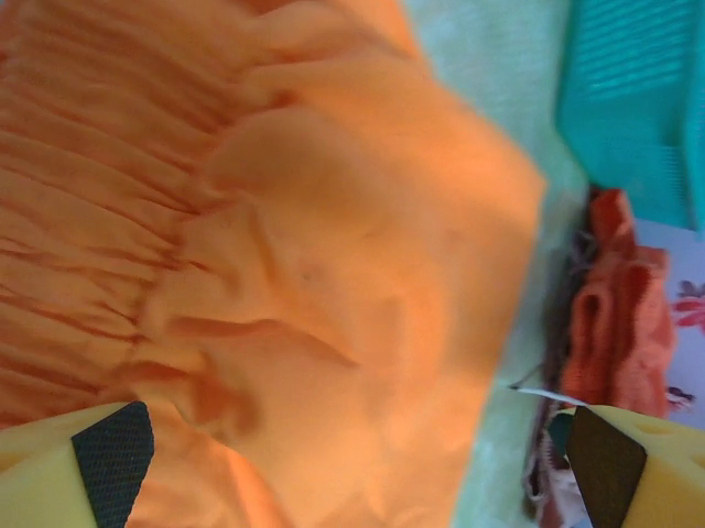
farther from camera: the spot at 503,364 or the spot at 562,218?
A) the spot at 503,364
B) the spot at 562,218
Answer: B
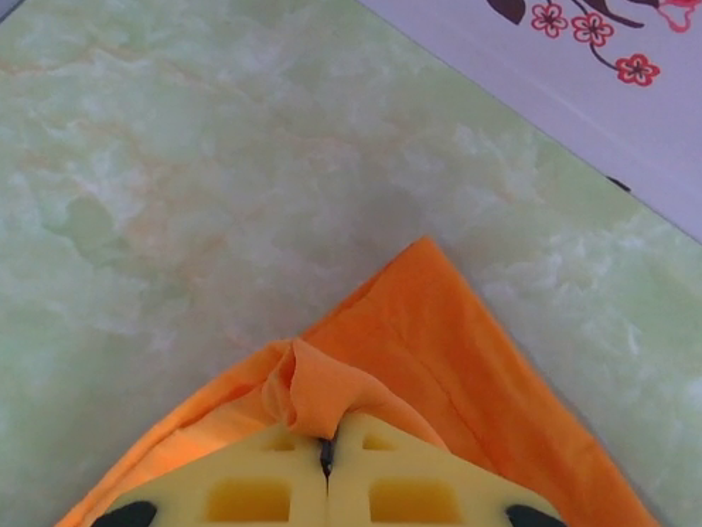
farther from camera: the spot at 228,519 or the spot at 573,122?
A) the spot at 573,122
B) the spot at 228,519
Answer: A
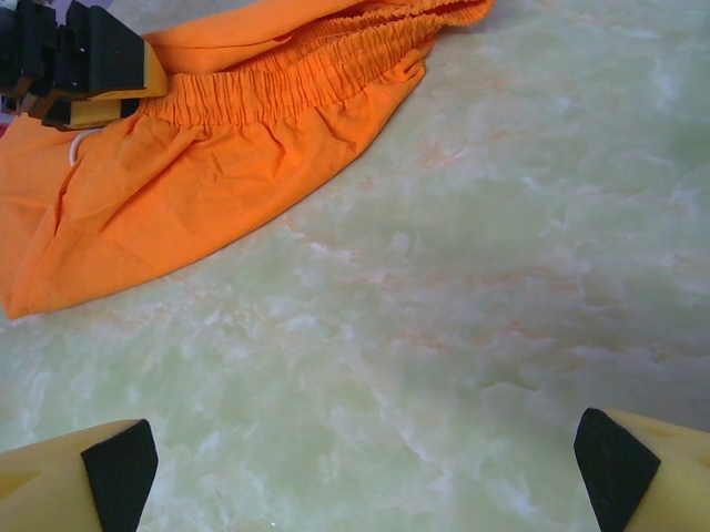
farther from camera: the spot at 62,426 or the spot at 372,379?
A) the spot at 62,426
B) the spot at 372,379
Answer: A
